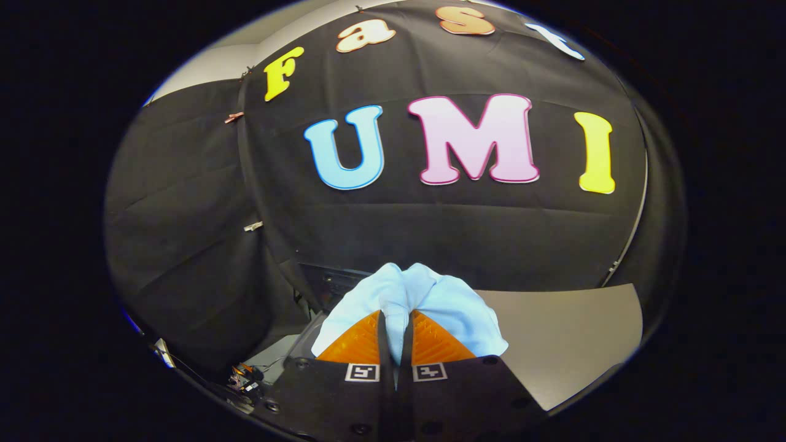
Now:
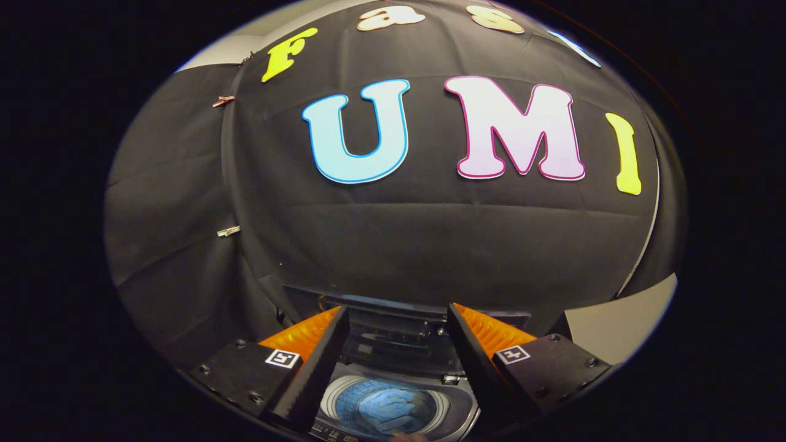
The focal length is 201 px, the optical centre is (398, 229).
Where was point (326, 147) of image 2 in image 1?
[325, 162]
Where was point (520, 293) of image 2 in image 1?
[483, 275]
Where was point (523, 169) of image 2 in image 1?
[475, 176]
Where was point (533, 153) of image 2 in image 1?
[485, 161]
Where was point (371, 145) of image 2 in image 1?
[357, 161]
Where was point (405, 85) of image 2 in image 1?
[378, 110]
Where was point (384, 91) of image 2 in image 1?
[362, 116]
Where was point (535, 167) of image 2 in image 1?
[486, 173]
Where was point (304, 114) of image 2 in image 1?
[306, 135]
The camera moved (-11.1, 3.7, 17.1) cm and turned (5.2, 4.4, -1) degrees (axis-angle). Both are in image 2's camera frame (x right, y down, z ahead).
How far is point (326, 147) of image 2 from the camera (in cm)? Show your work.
Same point in image 1: (325, 162)
Lens distortion: too large to triangulate
Estimated depth ~ 48.8 cm
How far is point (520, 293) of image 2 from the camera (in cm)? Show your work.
Same point in image 1: (483, 275)
Lens distortion: too large to triangulate
Estimated depth ~ 48.4 cm
